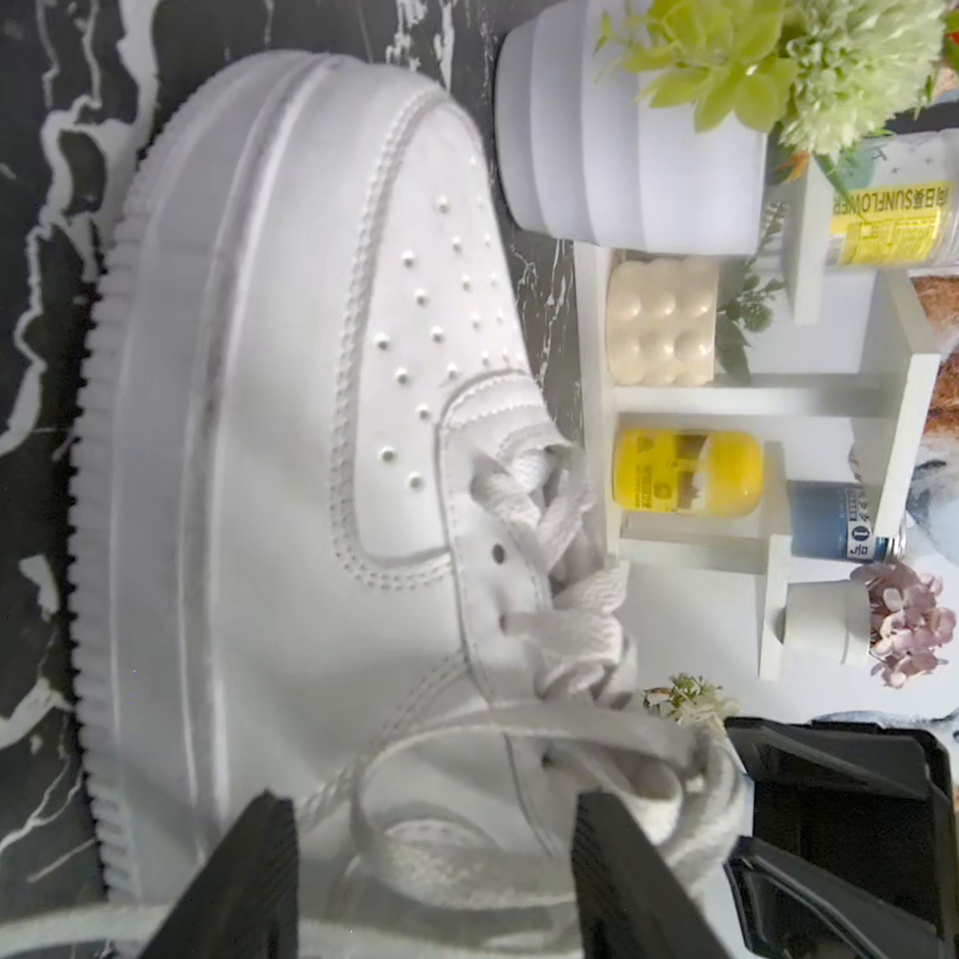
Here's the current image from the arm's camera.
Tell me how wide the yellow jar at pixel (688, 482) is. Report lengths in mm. Just about 69 mm.
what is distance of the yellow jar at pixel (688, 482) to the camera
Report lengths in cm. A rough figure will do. Somewhere near 56 cm.
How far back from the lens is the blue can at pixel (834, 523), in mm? About 543 mm from the camera.
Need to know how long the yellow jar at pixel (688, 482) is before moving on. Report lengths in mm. I'd guess 124 mm.
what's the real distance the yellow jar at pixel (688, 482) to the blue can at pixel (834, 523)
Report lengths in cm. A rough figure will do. Roughly 12 cm.
